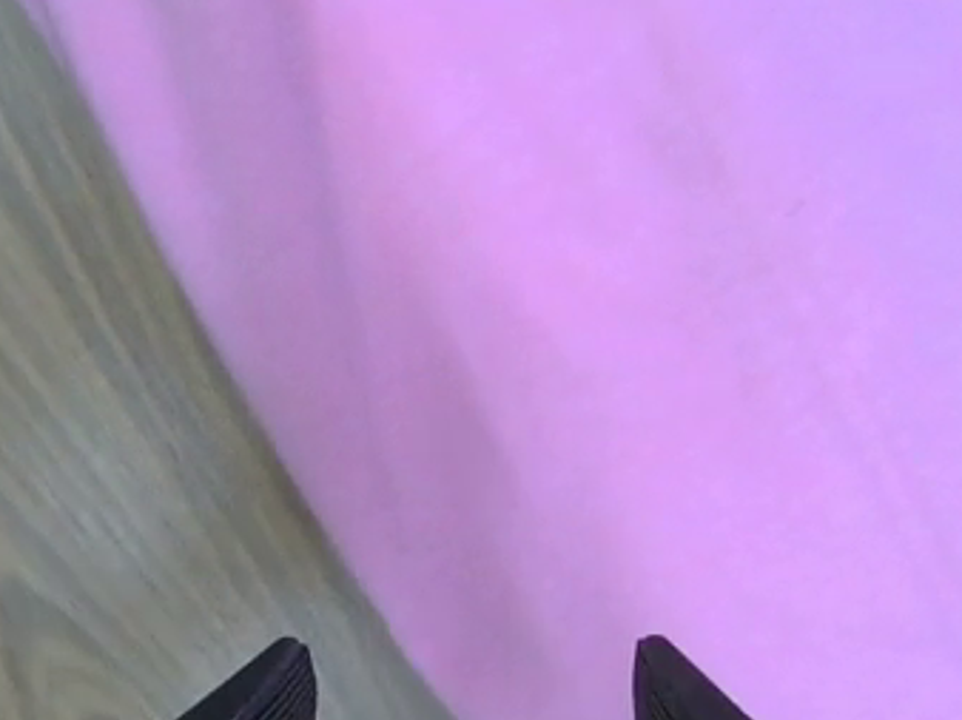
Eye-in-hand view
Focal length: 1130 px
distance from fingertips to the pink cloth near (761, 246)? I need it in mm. 96
